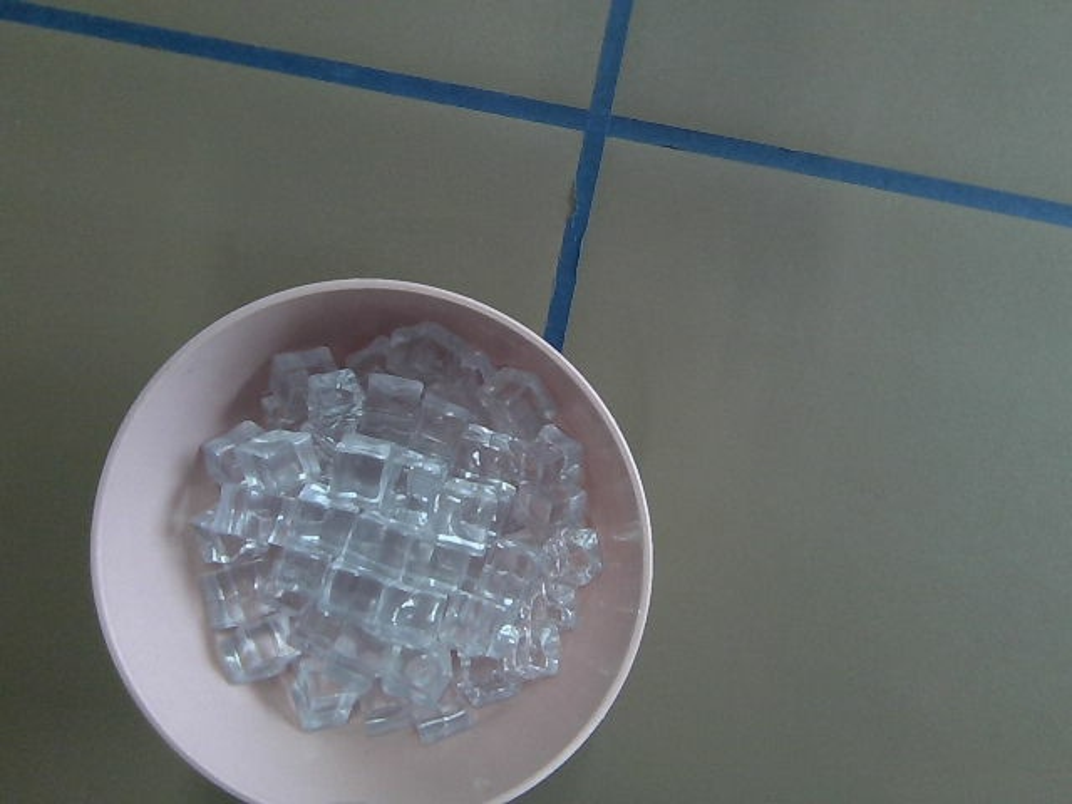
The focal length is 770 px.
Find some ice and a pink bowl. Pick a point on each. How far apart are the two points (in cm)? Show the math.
Ice: at (255, 652), depth: about 32.7 cm
Pink bowl: at (231, 732), depth: about 30.6 cm
Gap across the image: about 2.5 cm
Depth gap = 32.7 - 30.6 = 2.1 cm
Straight-line distance = sqrt(gap across the image^2 + depth gap^2) = sqrt(2.5^2 + 2.1^2) = 3.3 cm
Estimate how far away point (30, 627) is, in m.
0.379
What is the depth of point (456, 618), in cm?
32.3
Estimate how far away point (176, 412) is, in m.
0.295
